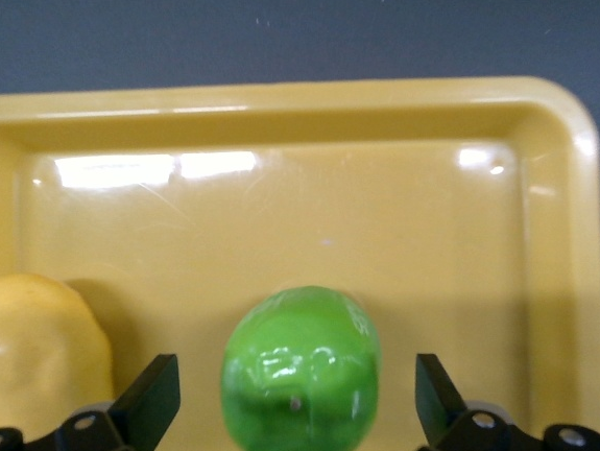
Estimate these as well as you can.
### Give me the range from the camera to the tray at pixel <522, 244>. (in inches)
8.3 in.

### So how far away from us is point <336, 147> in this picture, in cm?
21.8 cm.

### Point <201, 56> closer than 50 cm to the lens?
Yes.

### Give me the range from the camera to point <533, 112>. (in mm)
190 mm.

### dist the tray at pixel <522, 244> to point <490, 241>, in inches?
0.7 in.

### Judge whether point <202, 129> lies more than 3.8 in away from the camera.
Yes.

